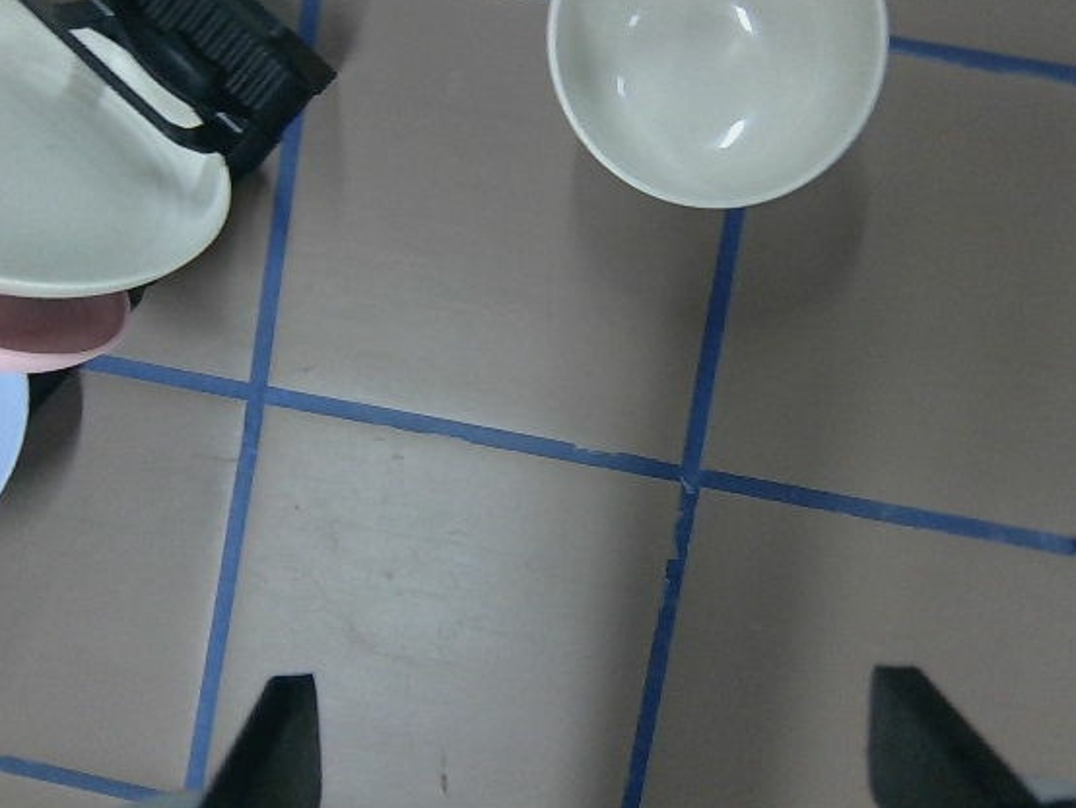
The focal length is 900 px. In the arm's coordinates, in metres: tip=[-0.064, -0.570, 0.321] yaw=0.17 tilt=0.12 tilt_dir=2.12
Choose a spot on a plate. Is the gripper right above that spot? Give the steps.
Plate: pixel (35, 189)
Going straight down, the gripper lands at: (573, 470)
Gap right in the picture ≈ -0.243 m
Gap up in the picture ≈ 0.142 m
Picture right, in the arm's axes = (cos(yaw), sin(yaw)) = (cos(0.17), sin(0.17)) = (0.986, 0.169)
Picture up, in the arm's axes = (-sin(yaw), cos(yaw)) = (-0.169, 0.986)
Move = gap right * picture right + gap up * picture up = -0.243 * (0.986, 0.169) + 0.142 * (-0.169, 0.986) = (-0.264, 0.099) m
Target = tip + move = (-0.064, -0.570) + (-0.264, 0.099) = (-0.328, -0.471) m
Length of the move = sqrt((-0.264)^2 + 0.099^2) = 0.282 m
Lined up (within 0.02 m)? 0.282 >= 0.02, so no
